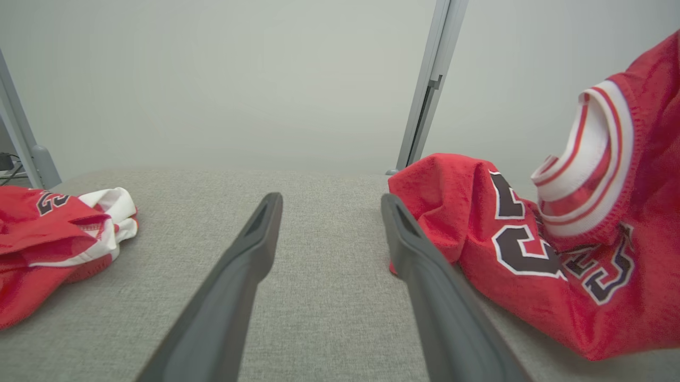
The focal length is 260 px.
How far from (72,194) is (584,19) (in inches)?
40.70

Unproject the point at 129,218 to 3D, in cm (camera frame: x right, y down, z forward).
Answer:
(-20.1, 3.4, 24.3)

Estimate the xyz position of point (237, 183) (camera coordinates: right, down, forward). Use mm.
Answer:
(-141, 0, 361)

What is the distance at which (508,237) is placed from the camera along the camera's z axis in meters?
0.200

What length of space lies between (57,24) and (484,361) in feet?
2.884

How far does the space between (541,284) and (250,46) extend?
25.28 inches

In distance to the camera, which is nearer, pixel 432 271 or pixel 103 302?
pixel 432 271

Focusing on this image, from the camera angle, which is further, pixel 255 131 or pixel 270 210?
pixel 255 131

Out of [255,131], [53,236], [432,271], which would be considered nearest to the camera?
[432,271]

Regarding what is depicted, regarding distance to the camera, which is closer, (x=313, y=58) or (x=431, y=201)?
(x=431, y=201)

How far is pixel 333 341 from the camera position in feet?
0.585

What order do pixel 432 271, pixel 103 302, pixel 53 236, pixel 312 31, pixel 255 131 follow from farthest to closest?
pixel 255 131, pixel 312 31, pixel 103 302, pixel 53 236, pixel 432 271

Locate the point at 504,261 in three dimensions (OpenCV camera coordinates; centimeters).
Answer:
(12.6, 6.0, 19.4)

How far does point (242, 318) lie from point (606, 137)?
24.5 centimetres

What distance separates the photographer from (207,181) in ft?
1.181

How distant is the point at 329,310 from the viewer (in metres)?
0.198

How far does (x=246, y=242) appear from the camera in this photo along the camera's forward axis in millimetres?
76

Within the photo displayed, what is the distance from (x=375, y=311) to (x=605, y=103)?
8.77 inches

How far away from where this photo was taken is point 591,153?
0.575ft

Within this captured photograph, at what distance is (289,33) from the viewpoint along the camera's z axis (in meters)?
0.564

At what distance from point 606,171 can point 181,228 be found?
0.359 metres

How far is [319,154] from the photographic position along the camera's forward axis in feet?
2.319

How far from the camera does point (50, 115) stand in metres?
0.611
